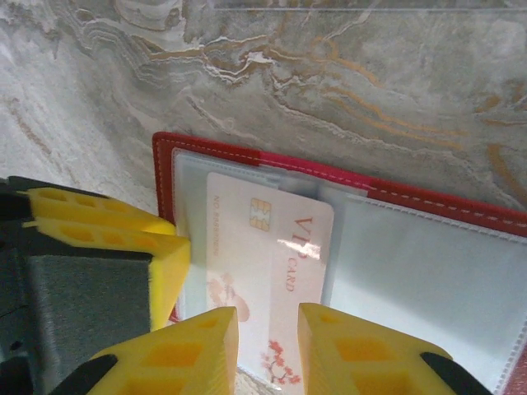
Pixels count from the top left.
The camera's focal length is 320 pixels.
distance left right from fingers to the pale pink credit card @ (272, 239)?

0.002 m right.

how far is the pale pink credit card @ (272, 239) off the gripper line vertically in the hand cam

0.005 m up.

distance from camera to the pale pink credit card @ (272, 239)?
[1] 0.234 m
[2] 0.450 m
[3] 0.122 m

3

